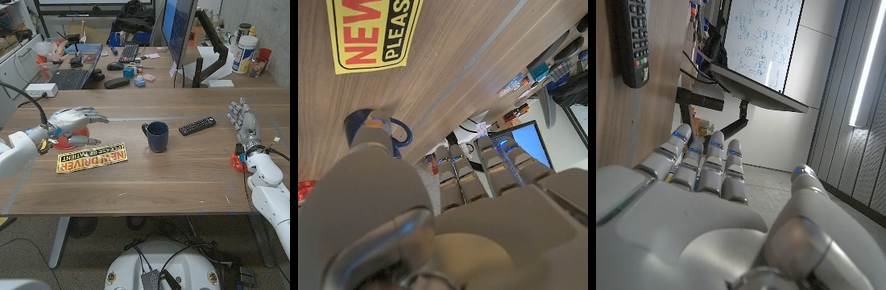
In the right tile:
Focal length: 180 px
Of the two, the remote at column 630, row 40 and pixel column 706, row 45, the farther is pixel column 706, row 45.
Going straight from the remote at column 630, row 40 to pixel column 615, row 18 covers 2.5 cm.
For pixel column 596, row 102 versus pixel column 797, row 123, closer to the camera is pixel column 596, row 102.
The nearer to the camera, of pixel column 762, row 134 and pixel column 615, row 18, is pixel column 615, row 18.
